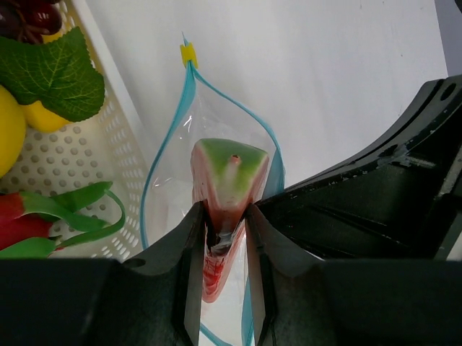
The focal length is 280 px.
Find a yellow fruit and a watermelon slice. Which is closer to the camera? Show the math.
Yellow fruit: at (40, 119), depth ≈ 21.5 cm
Watermelon slice: at (228, 169), depth ≈ 13.4 cm
Compare the depths: 13.4 < 21.5
Closer: watermelon slice
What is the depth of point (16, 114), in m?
0.187
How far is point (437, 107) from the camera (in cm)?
11.8
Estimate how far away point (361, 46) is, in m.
0.449
